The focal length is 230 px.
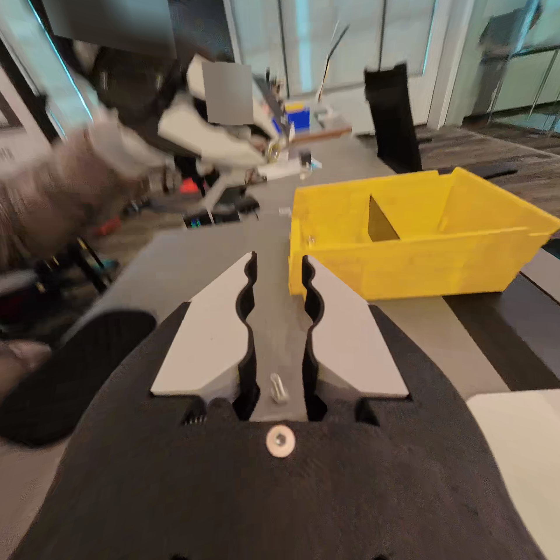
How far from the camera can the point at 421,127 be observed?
4.293 meters

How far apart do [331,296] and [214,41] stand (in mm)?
3853

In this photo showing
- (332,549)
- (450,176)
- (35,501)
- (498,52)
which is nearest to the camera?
(332,549)

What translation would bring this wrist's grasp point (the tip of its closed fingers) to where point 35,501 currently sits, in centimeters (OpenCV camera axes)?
(-22.3, 21.7, 6.2)

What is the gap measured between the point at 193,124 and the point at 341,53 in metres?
5.180

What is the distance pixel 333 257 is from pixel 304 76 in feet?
16.698

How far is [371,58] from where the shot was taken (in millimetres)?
3837

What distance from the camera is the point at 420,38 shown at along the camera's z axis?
12.018 ft

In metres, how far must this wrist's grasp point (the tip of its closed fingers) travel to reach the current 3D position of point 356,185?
0.340

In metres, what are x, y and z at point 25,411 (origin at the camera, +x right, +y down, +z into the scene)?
(-0.288, 0.149, 0.266)

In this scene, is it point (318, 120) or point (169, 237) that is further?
point (318, 120)

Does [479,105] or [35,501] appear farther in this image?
[479,105]

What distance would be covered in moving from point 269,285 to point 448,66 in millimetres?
5310

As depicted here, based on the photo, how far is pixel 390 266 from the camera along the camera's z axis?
0.289 m

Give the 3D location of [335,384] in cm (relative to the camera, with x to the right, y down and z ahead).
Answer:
(1.6, 3.0, 6.7)

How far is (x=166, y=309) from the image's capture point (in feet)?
1.288

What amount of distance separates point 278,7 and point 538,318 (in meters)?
5.259

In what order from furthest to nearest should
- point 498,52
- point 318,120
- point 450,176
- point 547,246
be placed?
point 498,52, point 318,120, point 547,246, point 450,176

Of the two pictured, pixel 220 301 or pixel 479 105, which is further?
pixel 479 105

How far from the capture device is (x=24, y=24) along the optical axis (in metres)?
3.673

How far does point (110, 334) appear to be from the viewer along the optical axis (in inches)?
13.48

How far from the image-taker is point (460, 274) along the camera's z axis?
29.4 centimetres

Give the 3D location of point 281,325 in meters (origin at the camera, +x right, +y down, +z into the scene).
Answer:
(0.003, 0.063, 0.329)

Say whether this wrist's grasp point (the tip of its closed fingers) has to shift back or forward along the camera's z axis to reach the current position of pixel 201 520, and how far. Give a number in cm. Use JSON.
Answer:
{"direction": "back", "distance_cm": 11.3}

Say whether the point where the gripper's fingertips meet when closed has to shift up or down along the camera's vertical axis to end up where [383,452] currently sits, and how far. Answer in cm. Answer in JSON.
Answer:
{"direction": "down", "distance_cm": 5.0}

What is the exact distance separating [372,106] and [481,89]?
4.410 meters

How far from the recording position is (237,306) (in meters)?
0.092
